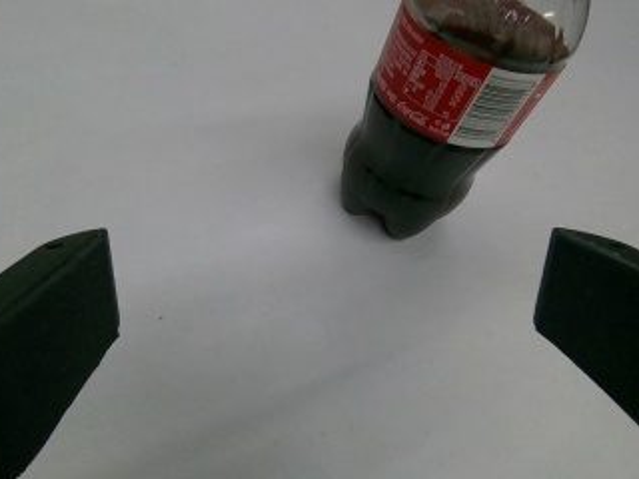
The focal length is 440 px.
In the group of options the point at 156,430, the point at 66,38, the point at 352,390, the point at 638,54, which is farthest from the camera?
the point at 638,54

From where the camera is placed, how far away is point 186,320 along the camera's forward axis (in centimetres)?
16.9

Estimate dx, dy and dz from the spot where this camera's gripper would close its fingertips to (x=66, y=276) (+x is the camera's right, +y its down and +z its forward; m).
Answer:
(-0.047, 0.004, -0.040)

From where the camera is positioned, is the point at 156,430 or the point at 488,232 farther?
the point at 488,232

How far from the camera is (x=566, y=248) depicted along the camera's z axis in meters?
0.089

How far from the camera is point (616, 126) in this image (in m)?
0.323

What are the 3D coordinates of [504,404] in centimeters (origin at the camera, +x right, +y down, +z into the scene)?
(7.5, 6.7, 17.9)

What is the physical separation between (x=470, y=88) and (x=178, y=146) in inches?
5.57

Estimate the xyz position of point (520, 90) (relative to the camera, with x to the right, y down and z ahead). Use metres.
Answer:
(0.068, -0.050, 0.150)

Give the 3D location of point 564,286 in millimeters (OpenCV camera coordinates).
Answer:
(49, 10, 90)

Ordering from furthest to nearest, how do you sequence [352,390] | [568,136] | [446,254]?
[568,136], [446,254], [352,390]

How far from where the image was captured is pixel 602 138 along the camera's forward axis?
1.014 ft

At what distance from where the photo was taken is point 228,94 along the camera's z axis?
24.9 cm

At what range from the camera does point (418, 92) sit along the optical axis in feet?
0.515

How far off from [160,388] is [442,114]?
14.1cm

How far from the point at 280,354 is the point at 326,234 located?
0.064 m

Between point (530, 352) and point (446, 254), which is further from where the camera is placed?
point (446, 254)

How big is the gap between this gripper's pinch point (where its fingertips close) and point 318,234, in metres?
0.095

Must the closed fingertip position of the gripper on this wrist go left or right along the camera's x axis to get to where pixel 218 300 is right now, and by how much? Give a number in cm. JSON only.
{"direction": "left", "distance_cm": 4.6}

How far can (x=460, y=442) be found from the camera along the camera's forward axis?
0.545 feet

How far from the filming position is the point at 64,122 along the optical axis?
0.211m

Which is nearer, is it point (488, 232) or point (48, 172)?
point (48, 172)

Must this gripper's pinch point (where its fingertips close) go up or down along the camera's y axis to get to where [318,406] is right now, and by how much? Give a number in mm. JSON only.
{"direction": "down", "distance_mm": 60}

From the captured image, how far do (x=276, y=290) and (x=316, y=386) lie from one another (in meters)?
0.043

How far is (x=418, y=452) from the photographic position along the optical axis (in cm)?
16.0

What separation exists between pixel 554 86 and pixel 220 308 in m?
0.305

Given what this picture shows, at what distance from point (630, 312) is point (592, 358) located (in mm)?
12
